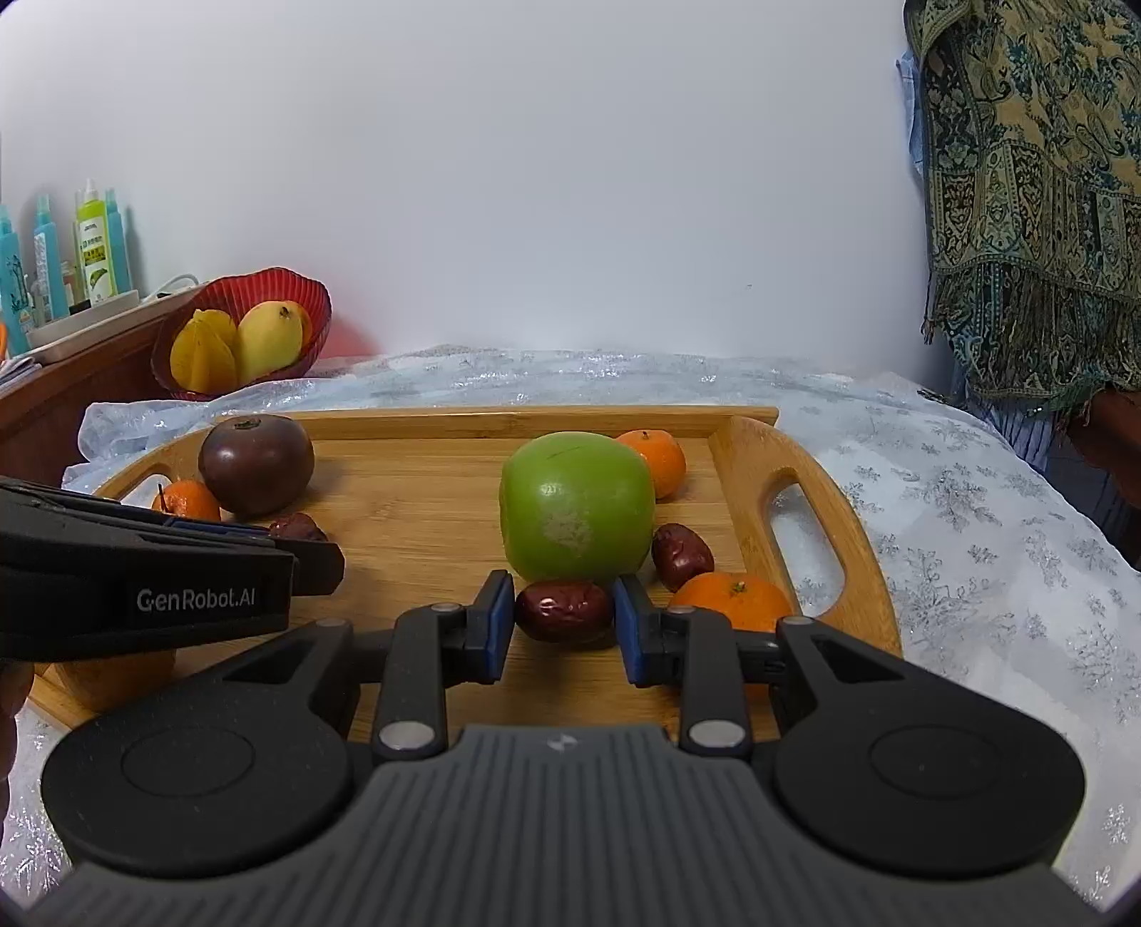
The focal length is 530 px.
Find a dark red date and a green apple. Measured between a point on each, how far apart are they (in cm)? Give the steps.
Dark red date: at (564, 610), depth: about 14.1 cm
Green apple: at (576, 509), depth: about 16.1 cm
Offset in the image plane: about 2.6 cm
Depth offset = 16.1 - 14.1 = 2.0 cm
Total distance = sqrt(offset in the image plane^2 + depth offset^2) = sqrt(2.6^2 + 2.0^2) = 3.3 cm
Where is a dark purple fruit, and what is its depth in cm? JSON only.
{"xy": [255, 465], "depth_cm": 22.7}
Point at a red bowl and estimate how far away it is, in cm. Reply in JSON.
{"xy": [264, 287], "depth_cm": 56.2}
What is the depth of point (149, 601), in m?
0.084
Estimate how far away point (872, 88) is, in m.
0.428
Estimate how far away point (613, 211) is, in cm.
54.4
